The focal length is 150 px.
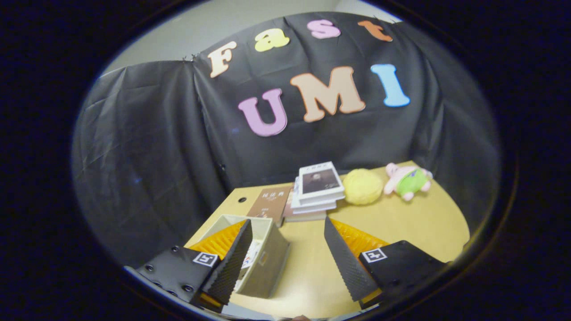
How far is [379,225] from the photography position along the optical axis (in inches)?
15.50

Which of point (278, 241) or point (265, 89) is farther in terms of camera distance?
point (265, 89)

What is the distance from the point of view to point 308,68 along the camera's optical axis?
0.66 m

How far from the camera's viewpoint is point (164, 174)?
26.15 inches

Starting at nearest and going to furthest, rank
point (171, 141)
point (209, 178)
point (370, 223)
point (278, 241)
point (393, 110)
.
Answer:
point (278, 241)
point (370, 223)
point (393, 110)
point (171, 141)
point (209, 178)

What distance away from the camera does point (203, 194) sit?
0.91 metres

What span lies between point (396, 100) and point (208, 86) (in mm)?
1306

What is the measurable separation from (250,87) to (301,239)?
1.00 m

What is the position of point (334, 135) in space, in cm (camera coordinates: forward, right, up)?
(80.6, 26.4, 20.4)

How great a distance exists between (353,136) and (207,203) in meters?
1.10

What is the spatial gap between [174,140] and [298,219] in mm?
952

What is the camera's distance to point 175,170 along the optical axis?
29.28 inches

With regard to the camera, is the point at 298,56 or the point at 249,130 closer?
the point at 298,56

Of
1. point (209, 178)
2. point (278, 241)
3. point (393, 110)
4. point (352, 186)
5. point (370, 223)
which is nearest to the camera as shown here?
point (278, 241)

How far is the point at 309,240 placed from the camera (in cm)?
43.6

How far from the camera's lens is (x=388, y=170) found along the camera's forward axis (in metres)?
0.60

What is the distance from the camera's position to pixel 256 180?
1.09 m

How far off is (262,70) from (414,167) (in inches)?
40.45

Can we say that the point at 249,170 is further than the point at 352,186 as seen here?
Yes

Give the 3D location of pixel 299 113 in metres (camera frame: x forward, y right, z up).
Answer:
(0.806, 0.060, 0.359)

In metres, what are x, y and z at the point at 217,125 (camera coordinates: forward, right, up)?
(0.964, -0.530, 0.349)

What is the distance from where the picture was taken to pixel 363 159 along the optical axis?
0.81 m

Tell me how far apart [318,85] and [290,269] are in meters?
0.96
